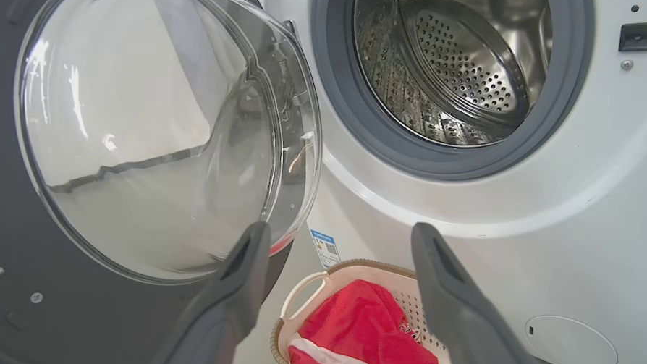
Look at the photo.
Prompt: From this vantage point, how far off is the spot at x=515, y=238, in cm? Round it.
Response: about 41 centimeters

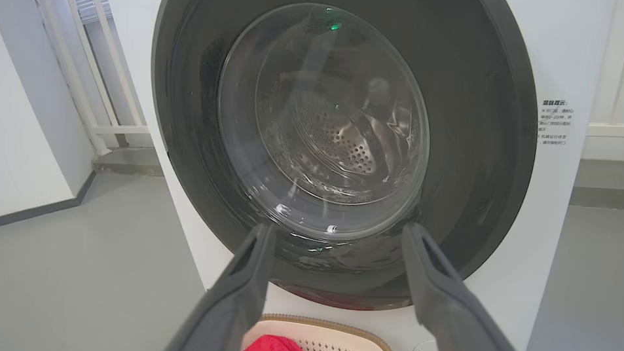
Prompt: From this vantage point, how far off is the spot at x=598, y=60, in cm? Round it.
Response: about 27 centimeters

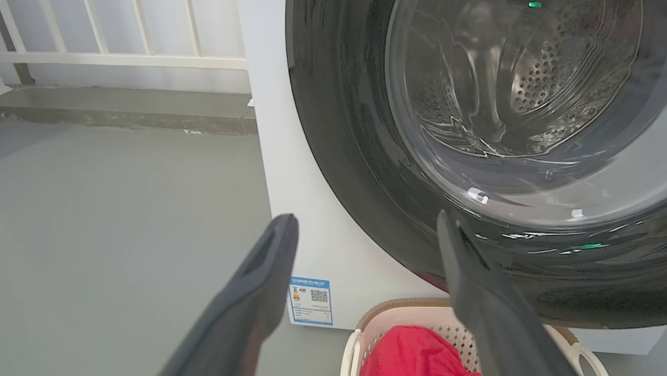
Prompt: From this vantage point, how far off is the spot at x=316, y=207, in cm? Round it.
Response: about 47 centimeters

